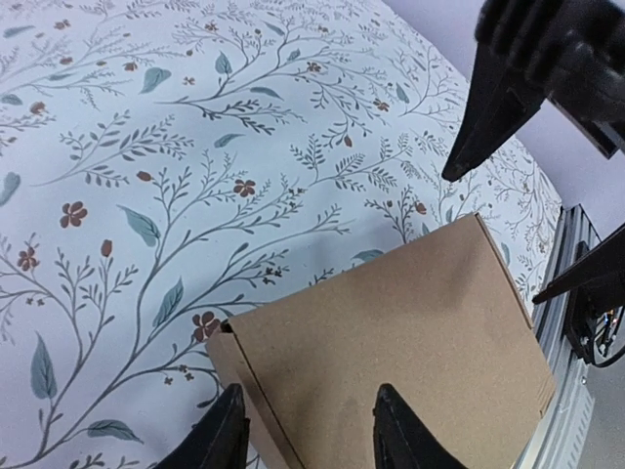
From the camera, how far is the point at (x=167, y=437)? 12.6 centimetres
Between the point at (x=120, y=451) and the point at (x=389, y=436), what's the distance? 12.4 centimetres
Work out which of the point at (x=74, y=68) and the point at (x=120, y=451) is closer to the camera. The point at (x=120, y=451)
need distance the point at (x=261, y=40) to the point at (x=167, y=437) 32.1 centimetres
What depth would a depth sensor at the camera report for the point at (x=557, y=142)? 44.6 centimetres
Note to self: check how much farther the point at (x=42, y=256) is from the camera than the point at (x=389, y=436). 5.9 centimetres
